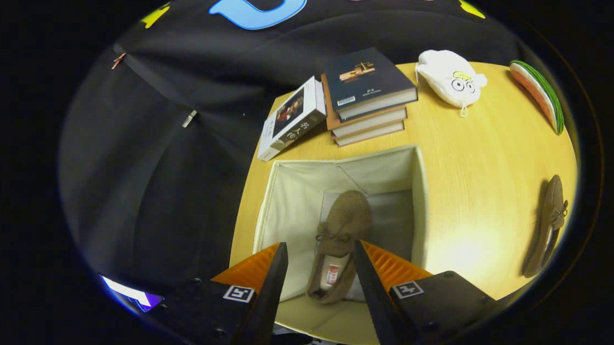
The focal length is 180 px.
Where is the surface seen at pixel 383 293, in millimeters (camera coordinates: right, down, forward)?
(39, 75, 68)

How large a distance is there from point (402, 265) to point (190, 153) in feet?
2.909

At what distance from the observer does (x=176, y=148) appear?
2.148 ft

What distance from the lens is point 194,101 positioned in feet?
2.190

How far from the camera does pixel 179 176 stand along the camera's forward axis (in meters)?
0.654

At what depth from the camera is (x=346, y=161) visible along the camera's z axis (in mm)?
210

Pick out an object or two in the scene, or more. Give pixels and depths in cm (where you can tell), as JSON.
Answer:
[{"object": "table", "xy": [485, 189]}, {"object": "white book", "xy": [290, 118], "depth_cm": 42.7}, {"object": "box", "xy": [294, 200], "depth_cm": 27.7}]

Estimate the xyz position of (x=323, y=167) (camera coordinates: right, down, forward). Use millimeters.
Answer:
(21, -7, 238)

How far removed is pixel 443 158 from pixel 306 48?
0.591m

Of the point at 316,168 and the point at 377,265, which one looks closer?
the point at 377,265

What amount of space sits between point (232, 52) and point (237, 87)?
19.7cm

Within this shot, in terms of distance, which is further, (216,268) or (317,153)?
(216,268)

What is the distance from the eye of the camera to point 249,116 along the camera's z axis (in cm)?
81.3

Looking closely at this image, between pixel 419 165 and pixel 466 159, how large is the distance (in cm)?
22.0

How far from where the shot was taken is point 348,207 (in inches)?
10.41

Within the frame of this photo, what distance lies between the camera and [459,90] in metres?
0.230

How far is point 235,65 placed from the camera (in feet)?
1.788

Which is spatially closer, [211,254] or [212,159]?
[211,254]
